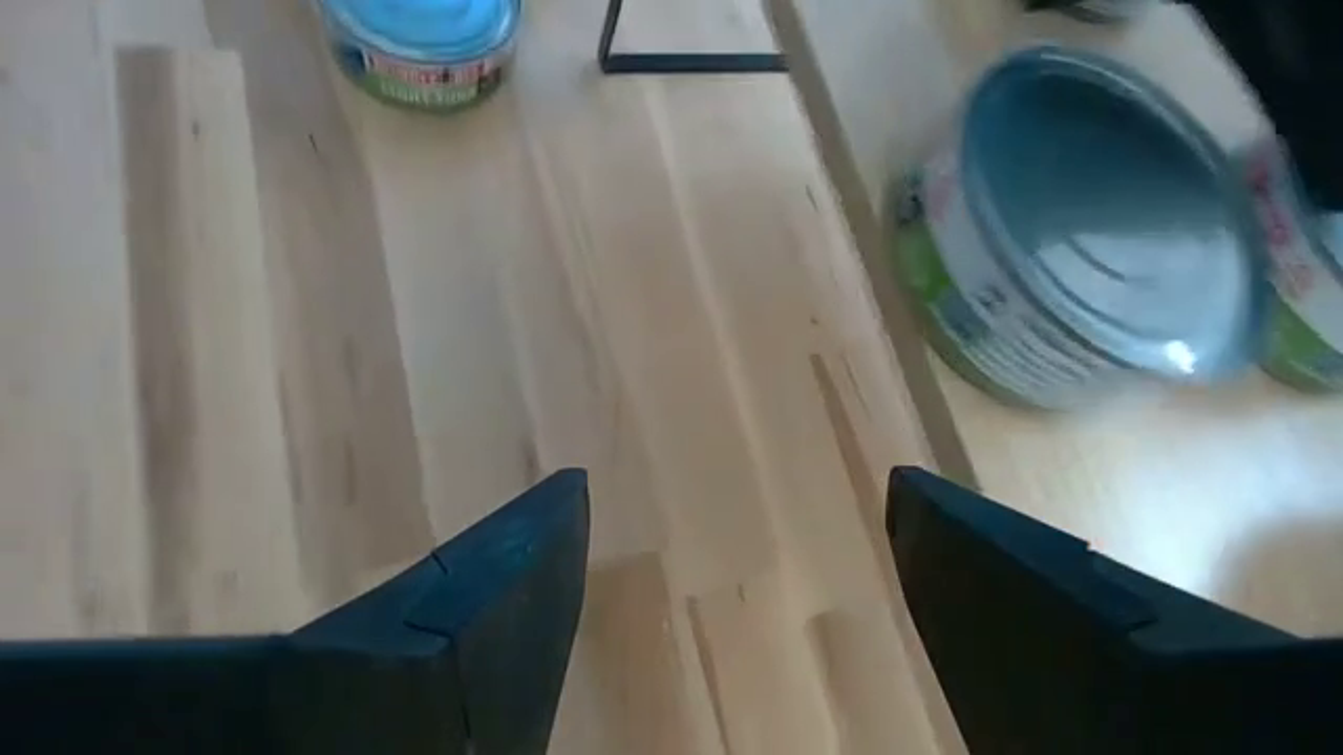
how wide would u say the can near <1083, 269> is 9.2 centimetres
